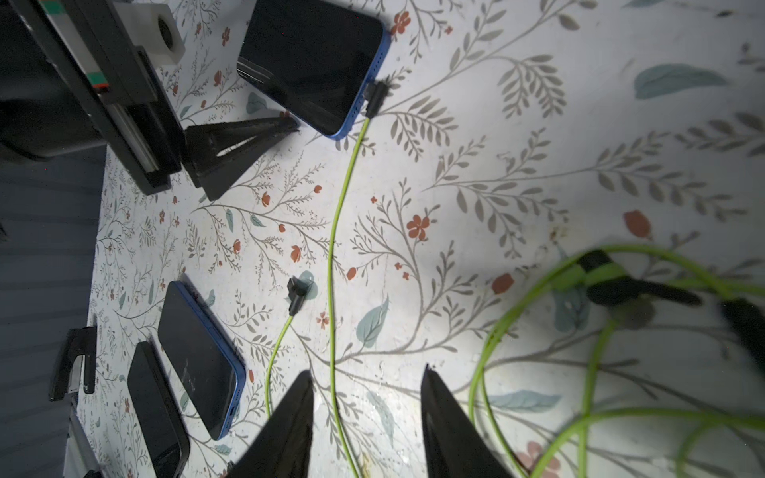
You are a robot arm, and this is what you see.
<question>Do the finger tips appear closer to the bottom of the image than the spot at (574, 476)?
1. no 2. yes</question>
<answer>1. no</answer>
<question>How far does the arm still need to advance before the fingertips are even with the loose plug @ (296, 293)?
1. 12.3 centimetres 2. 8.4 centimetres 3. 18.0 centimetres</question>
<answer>2. 8.4 centimetres</answer>
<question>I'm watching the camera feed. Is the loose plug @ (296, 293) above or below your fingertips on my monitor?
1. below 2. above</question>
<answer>2. above</answer>
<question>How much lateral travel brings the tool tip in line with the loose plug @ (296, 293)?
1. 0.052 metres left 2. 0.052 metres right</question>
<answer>1. 0.052 metres left</answer>
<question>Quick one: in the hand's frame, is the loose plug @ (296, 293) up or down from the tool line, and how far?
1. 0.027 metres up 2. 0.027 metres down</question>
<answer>2. 0.027 metres down</answer>
